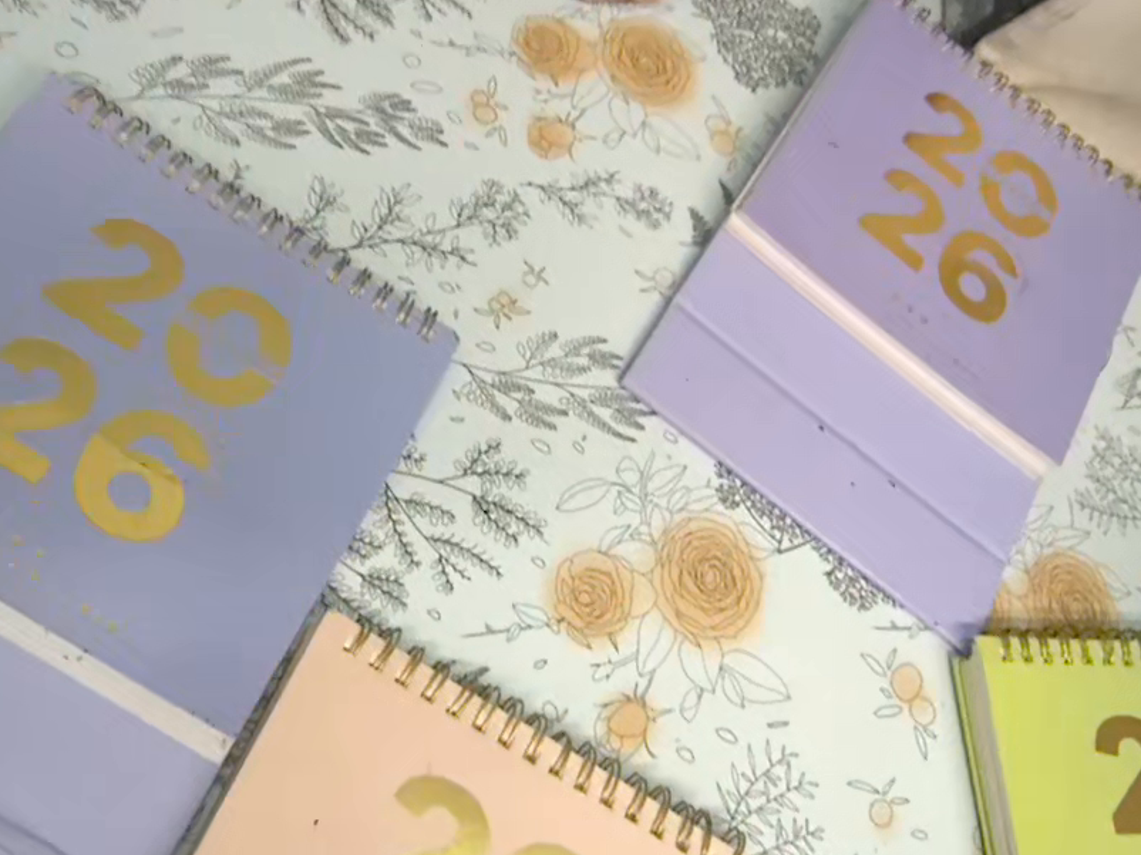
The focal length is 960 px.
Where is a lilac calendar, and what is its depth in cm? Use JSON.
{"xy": [882, 340], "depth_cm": 35.9}
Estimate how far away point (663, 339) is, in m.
0.345
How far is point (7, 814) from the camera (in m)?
0.253
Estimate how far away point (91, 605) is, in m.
0.266
